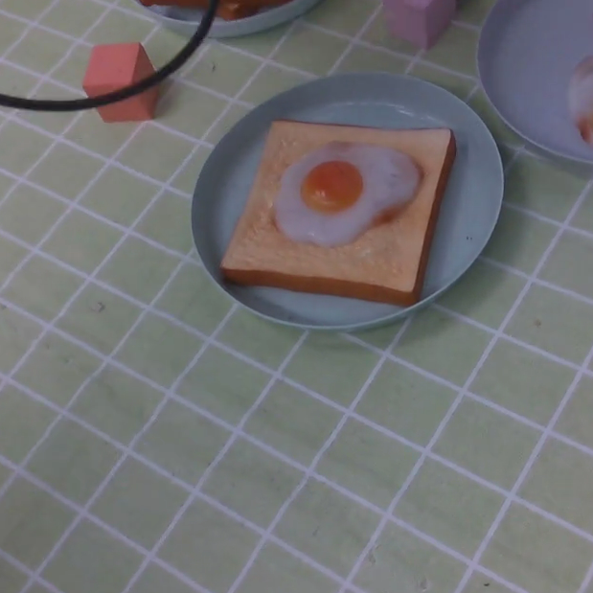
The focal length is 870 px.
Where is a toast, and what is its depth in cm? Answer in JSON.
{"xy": [370, 269], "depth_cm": 48.0}
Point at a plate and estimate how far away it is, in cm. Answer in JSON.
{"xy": [361, 99], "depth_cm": 55.7}
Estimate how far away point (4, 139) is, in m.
0.610
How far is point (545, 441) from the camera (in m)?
0.437
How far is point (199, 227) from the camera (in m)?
0.521
